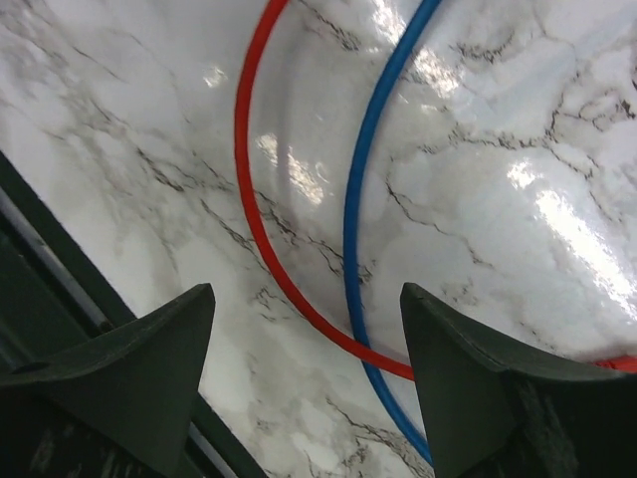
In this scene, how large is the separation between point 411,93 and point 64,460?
14.8 centimetres

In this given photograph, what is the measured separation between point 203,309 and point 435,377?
0.079 m

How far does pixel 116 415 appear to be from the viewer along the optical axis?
79mm

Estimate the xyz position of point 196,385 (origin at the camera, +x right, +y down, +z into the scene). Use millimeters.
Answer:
(-41, 47, 127)

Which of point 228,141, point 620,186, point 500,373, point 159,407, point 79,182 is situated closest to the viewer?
point 500,373

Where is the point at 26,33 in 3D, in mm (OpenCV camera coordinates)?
(-143, -100, 187)

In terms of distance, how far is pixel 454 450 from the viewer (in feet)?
0.302

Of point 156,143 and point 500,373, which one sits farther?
point 156,143

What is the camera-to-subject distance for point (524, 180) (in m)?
0.146

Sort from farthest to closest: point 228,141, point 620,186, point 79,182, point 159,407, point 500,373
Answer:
point 79,182 > point 228,141 > point 620,186 > point 159,407 > point 500,373

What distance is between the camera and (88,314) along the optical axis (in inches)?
8.57

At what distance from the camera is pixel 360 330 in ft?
0.569

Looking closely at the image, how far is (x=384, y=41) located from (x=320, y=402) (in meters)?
0.164

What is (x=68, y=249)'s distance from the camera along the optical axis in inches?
8.29

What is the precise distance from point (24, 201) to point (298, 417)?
0.616ft

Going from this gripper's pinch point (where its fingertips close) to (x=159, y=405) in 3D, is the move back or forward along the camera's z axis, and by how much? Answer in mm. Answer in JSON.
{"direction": "back", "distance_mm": 50}

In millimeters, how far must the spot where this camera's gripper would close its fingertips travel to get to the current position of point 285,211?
42

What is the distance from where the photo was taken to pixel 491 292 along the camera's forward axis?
0.159 meters

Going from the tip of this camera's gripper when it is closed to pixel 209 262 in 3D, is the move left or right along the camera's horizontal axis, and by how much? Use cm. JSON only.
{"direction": "left", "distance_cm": 4.8}

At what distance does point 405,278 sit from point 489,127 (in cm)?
6.8

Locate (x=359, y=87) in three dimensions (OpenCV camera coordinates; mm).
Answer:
(15, -61, 154)

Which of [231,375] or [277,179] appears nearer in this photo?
[277,179]

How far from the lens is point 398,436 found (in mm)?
185

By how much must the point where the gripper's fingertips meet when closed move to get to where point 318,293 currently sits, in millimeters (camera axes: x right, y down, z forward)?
(5, 4, 30)

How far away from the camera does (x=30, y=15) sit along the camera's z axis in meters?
0.184

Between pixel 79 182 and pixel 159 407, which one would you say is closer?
pixel 159 407

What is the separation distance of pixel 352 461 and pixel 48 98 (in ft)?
0.779
